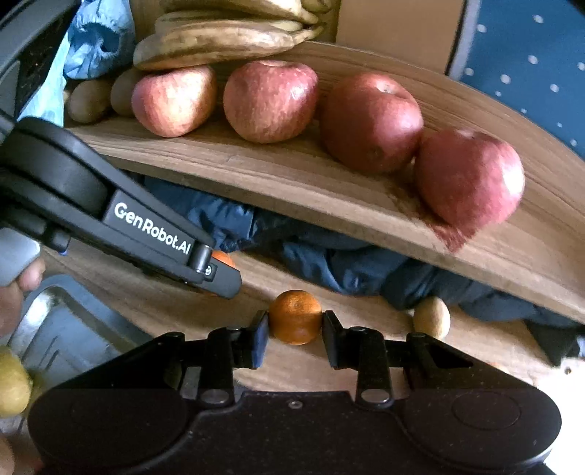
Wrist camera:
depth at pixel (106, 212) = 6.2 centimetres
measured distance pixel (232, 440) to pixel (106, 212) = 6.5 centimetres
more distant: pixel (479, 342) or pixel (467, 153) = Pixel (479, 342)
